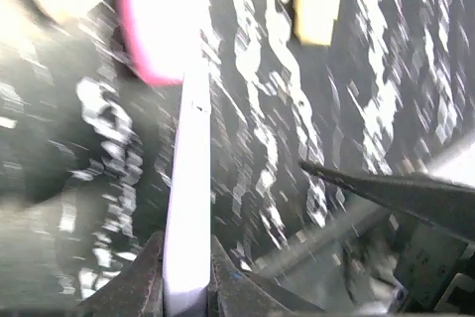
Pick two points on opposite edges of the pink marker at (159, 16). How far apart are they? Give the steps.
Actual size ≈ 4.1 cm
Edge pixels: (122, 24), (189, 11)
Apparent size = √((189 − 122)² + (24 − 11)²) = 68 px
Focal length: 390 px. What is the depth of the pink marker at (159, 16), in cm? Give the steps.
Distance = focal length × actual size / apparent size = 390 × 4.1 / 68 = 23.5 cm
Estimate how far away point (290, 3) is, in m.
0.321
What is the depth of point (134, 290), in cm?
8.9
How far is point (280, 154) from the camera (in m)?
0.351
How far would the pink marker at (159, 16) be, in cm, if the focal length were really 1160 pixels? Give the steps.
Distance = focal length × actual size / apparent size = 1160 × 4.1 / 68 = 69.9 cm
